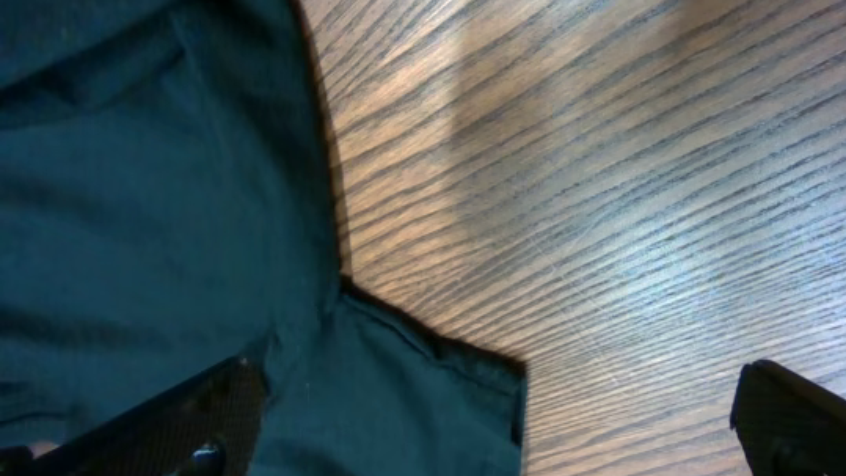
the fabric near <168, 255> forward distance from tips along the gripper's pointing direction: 0.107m.
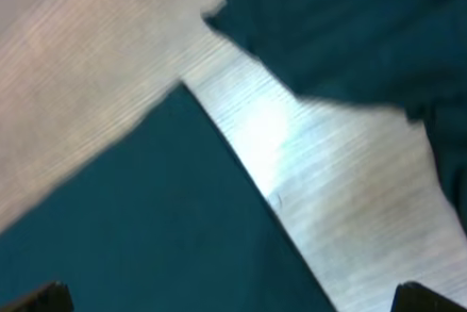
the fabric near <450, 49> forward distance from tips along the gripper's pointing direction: 0.186m.
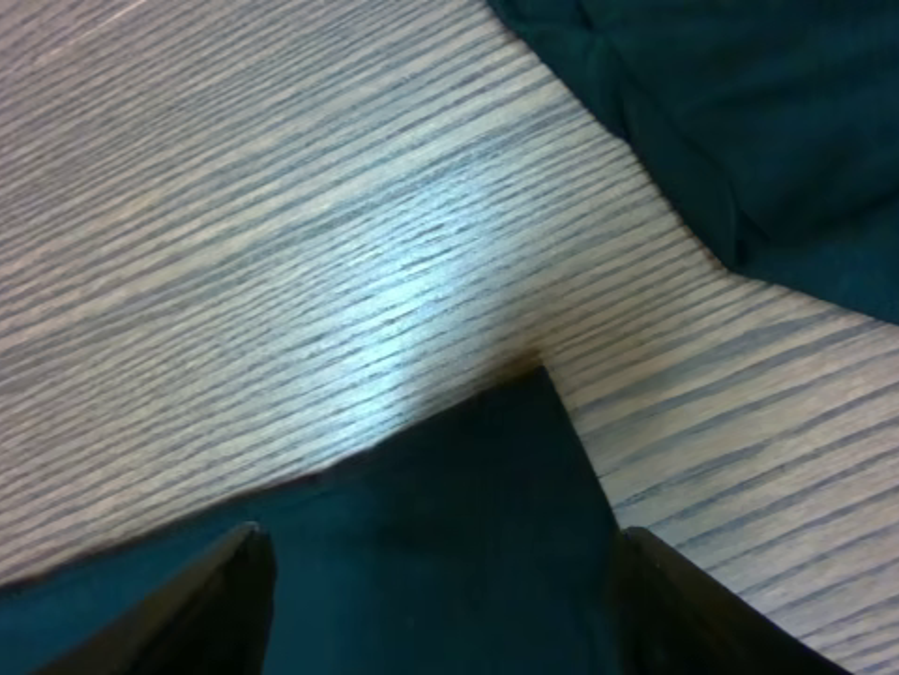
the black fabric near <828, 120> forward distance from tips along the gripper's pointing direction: 0.102m.
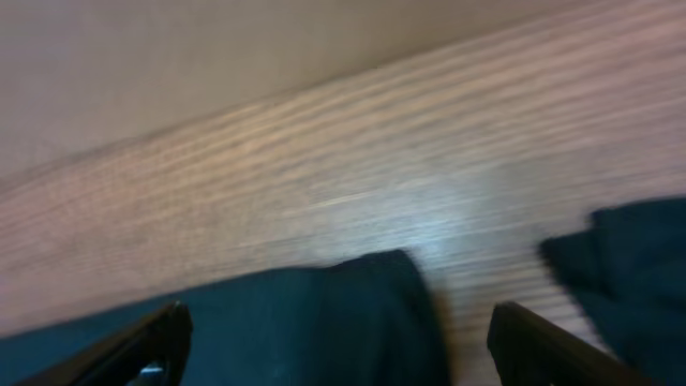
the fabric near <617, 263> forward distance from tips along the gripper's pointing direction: 0.055m.
